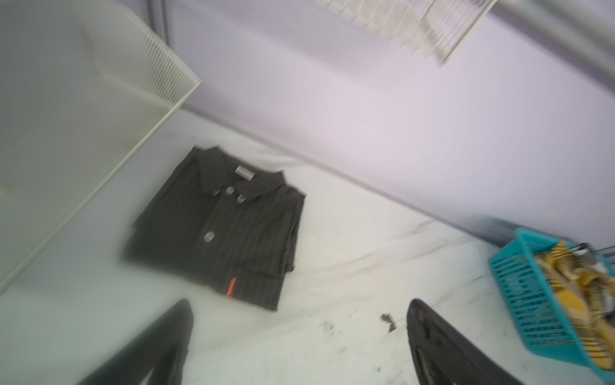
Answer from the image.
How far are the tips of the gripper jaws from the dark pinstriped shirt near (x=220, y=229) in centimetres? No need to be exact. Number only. 26
